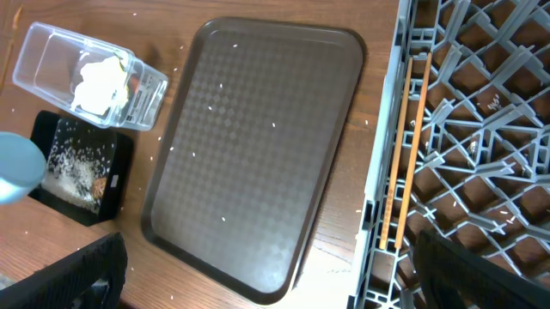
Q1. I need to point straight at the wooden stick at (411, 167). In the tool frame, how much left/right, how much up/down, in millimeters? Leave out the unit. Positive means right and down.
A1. [163, 81]

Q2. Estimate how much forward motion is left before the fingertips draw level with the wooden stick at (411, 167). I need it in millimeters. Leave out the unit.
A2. 222

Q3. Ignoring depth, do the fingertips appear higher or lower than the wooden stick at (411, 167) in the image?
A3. lower

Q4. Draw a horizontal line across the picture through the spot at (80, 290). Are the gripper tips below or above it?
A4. above

